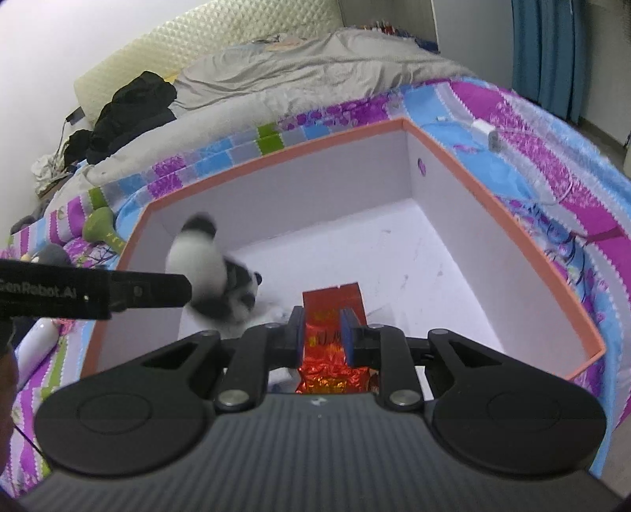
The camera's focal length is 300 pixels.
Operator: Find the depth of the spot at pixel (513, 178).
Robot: Approximately 347 millimetres.
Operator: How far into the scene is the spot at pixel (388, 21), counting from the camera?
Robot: Approximately 1526 millimetres.
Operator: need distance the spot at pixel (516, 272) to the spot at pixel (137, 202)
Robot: Approximately 676 millimetres.
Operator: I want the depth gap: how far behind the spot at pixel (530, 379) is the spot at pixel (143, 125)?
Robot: Approximately 750 millimetres.
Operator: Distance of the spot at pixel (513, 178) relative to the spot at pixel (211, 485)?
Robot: Approximately 453 millimetres.
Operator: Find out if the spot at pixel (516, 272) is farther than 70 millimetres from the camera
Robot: Yep.
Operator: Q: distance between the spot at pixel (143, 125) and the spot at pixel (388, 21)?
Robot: Approximately 1704 millimetres.
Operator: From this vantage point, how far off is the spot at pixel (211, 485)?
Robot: Approximately 35 millimetres.
